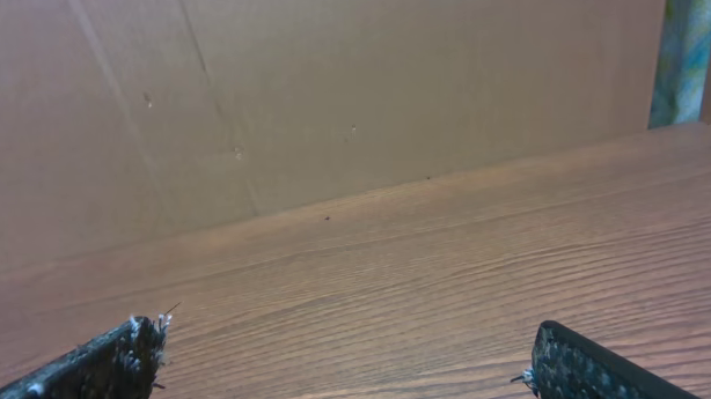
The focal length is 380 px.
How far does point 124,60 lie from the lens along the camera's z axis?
53.5 centimetres

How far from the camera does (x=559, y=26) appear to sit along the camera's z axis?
1.781ft

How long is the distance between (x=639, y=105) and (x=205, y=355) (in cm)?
71.2

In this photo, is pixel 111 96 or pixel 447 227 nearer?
pixel 447 227

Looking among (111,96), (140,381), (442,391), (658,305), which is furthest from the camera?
(111,96)

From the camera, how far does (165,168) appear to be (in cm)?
60.4

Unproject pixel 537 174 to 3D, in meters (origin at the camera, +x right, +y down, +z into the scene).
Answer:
(0.270, -0.038, 0.556)

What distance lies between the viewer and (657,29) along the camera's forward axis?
0.551 meters

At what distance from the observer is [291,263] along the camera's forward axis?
48.6 cm

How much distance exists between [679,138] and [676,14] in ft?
0.584

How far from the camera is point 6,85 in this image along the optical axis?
1.775 feet

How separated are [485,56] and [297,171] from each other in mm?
339

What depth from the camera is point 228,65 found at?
1.786 ft

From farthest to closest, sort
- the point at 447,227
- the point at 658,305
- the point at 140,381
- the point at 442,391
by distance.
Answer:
the point at 447,227, the point at 658,305, the point at 442,391, the point at 140,381

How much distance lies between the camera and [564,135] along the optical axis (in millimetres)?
613

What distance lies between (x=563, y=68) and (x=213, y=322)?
0.599m

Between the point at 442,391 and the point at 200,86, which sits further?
the point at 200,86

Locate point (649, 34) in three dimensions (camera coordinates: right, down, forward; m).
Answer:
(0.433, -0.244, 0.553)

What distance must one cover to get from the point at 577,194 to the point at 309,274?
0.355 metres

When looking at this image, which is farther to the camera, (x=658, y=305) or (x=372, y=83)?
(x=372, y=83)

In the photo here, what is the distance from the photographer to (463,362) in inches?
11.66

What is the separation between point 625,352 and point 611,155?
385mm

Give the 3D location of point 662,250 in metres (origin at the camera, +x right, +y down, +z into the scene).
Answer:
(0.294, 0.049, 0.359)
